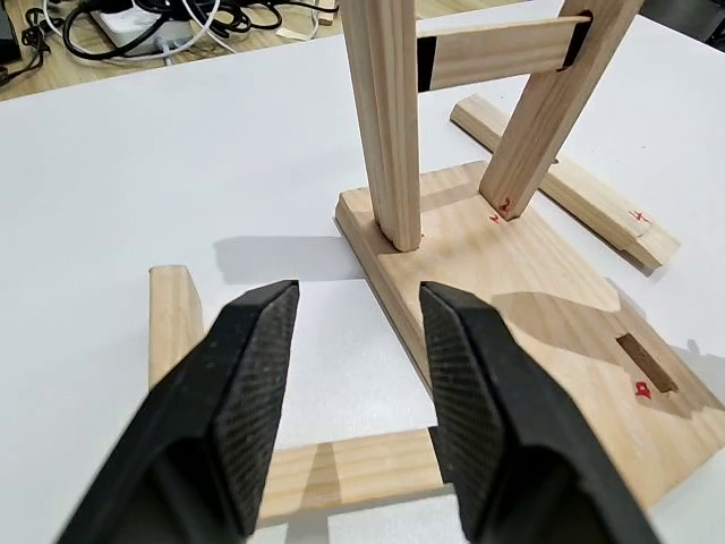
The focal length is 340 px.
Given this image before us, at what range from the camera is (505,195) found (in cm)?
25.5

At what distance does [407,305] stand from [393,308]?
0.044 feet

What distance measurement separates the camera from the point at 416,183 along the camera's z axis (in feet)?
0.633

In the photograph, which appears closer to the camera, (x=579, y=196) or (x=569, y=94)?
(x=569, y=94)

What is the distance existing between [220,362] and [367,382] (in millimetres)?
150

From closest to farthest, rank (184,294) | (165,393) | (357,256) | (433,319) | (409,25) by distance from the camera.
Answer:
(165,393) < (433,319) < (409,25) < (184,294) < (357,256)

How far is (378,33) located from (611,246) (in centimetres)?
26.3

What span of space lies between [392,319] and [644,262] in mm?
215

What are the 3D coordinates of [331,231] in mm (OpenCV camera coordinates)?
(-23, -38, 271)

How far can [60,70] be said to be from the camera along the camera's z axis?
1.290 ft

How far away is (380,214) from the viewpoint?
225mm

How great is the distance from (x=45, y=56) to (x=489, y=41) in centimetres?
53.0

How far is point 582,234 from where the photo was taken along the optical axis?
11.66 inches

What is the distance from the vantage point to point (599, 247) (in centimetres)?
28.8

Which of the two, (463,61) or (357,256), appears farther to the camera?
(357,256)

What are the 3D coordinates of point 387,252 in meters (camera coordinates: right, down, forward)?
(0.019, -0.019, 0.232)

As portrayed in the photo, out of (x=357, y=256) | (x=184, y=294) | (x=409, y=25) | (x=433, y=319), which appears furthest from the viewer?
(x=357, y=256)

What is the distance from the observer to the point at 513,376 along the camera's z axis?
5.9 centimetres

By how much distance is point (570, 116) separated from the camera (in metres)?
0.210

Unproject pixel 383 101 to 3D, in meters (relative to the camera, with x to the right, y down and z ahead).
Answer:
(0.011, -0.081, 0.157)

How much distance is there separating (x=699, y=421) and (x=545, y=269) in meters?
0.113

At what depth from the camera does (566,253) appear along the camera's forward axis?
245mm

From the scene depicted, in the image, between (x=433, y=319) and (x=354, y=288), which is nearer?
(x=433, y=319)
